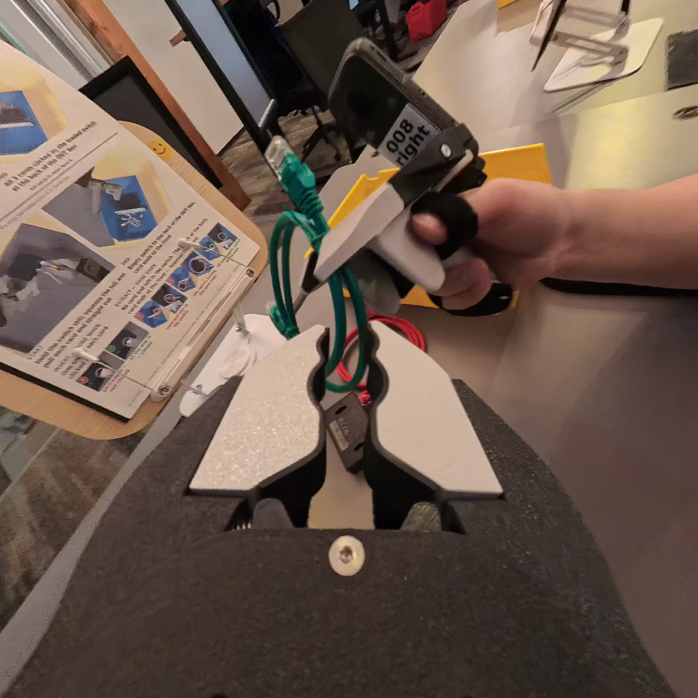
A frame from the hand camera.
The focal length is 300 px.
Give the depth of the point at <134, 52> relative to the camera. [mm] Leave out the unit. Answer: 2118
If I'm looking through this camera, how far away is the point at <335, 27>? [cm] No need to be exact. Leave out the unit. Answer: 115
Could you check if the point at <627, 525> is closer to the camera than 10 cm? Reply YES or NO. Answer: NO
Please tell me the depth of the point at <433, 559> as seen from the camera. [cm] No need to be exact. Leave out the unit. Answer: 5
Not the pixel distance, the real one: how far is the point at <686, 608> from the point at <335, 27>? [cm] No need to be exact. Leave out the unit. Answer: 174
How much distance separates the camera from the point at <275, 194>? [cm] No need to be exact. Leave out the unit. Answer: 286
